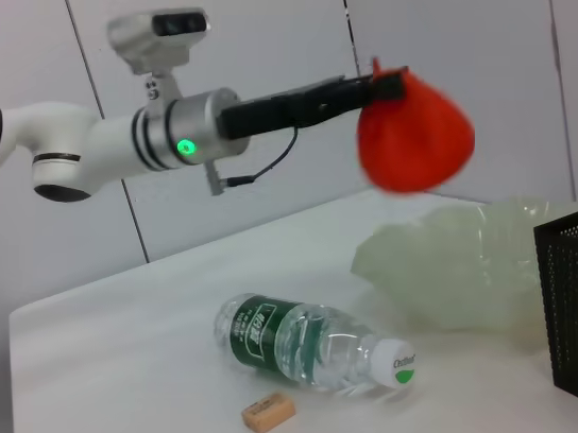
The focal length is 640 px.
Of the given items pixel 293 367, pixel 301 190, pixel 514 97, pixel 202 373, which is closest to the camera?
pixel 293 367

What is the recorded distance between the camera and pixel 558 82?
68.6 cm

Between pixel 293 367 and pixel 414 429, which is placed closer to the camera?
pixel 414 429

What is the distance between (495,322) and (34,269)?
63.6 cm

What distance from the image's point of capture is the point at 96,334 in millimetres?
699

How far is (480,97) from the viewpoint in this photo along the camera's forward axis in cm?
79.7

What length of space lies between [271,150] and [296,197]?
0.290 ft

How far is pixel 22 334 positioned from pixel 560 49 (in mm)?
671

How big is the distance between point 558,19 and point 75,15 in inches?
23.43

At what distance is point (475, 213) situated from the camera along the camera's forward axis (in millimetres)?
644

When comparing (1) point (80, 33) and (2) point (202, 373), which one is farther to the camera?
(1) point (80, 33)

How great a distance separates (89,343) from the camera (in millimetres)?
679

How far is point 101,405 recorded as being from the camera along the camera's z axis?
53.9 centimetres

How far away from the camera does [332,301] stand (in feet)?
2.12

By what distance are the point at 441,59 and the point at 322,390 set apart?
516mm

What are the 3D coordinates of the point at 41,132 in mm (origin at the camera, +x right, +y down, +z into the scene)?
(-198, -68, 516)

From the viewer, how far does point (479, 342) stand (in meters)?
0.50

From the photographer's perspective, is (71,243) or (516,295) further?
(71,243)

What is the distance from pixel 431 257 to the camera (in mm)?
629

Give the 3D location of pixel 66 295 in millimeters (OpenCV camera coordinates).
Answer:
(-299, 107, 865)

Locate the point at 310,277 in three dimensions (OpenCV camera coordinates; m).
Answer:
(0.025, 0.069, 0.724)

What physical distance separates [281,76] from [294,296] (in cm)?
42.4

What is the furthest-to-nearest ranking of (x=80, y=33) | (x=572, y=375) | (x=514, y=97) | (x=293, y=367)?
(x=80, y=33) → (x=514, y=97) → (x=293, y=367) → (x=572, y=375)
